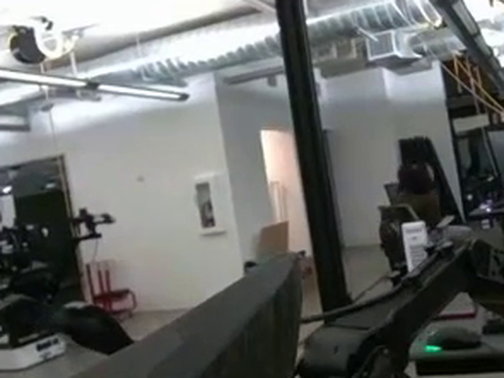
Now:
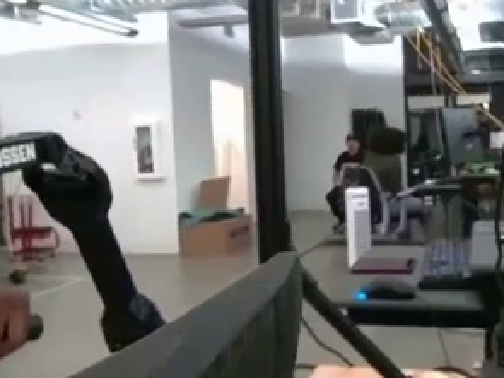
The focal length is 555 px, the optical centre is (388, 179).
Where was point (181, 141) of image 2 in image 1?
[239, 192]
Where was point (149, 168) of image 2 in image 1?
[211, 222]
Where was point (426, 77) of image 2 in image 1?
[468, 99]
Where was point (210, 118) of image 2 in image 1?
[264, 167]
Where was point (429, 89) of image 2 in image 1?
[473, 110]
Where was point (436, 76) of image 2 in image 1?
[477, 98]
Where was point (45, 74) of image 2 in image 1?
[108, 145]
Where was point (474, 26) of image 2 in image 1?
out of view
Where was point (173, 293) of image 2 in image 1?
hidden
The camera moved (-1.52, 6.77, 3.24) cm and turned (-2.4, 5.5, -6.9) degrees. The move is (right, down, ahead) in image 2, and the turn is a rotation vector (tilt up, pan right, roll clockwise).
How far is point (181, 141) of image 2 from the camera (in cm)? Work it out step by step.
Same point in image 1: (239, 192)
Lens distortion: small
With the camera's turn undone = (239, 192) rotated by (2.4, -5.5, 6.9) degrees = (181, 147)
Disparity in y = 147 - 141 = 6 px, too small to triangulate
Depth by eye ≈ 561.9 cm
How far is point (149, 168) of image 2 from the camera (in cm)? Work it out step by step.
Same point in image 1: (211, 222)
Lens distortion: small
With the camera's turn undone = (211, 222) rotated by (2.4, -5.5, 6.9) degrees = (148, 174)
Disparity in y = 174 - 168 = 6 px, too small to triangulate
Depth by eye ≈ 556.3 cm
